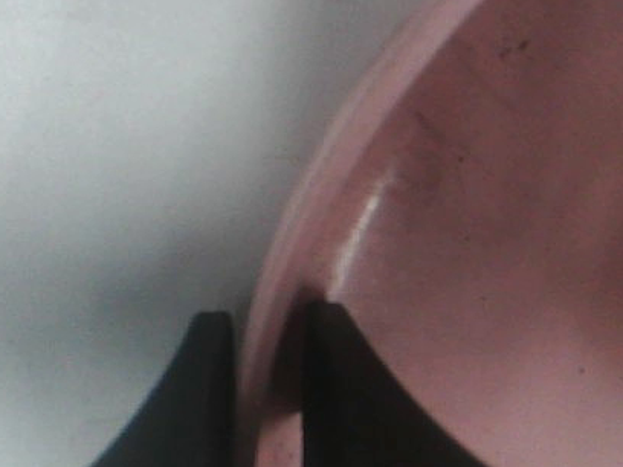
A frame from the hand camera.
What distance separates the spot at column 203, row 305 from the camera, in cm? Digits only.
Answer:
12.4
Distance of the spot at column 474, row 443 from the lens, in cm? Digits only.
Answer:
14.0
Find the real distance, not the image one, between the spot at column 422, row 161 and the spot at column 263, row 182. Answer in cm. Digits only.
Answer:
2.5
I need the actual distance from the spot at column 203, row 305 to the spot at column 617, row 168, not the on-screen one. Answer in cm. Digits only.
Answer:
7.0
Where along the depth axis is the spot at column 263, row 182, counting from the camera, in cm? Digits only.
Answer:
11.9
